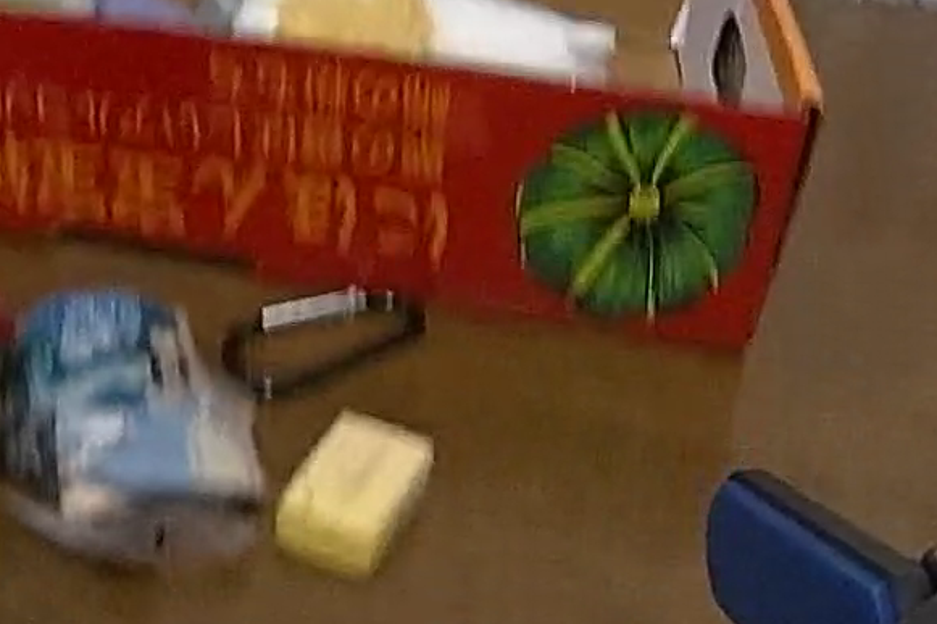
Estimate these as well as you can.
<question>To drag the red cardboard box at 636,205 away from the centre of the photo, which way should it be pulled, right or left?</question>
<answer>right</answer>
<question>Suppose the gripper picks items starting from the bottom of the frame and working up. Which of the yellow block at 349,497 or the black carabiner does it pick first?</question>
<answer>the yellow block</answer>
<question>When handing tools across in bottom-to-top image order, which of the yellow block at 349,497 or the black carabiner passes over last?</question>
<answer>the black carabiner</answer>
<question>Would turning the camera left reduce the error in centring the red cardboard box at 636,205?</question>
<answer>no</answer>
